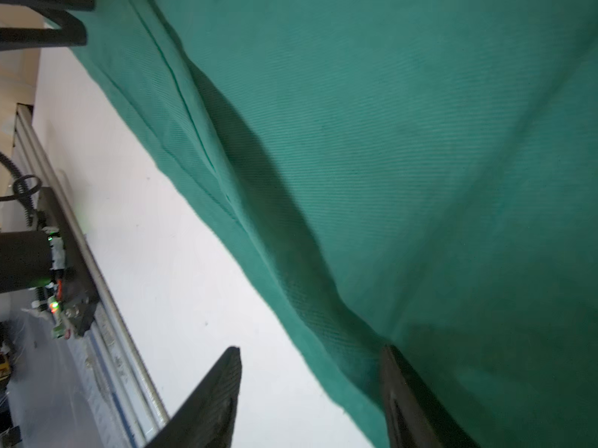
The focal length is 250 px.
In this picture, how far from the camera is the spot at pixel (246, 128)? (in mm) 132 mm
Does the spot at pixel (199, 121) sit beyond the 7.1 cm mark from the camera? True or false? true
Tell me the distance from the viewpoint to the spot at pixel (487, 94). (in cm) 7.6 cm
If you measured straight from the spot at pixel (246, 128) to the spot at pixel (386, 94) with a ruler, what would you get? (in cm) 7.2 cm
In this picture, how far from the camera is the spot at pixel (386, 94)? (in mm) 92 mm
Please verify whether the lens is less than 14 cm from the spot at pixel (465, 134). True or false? true
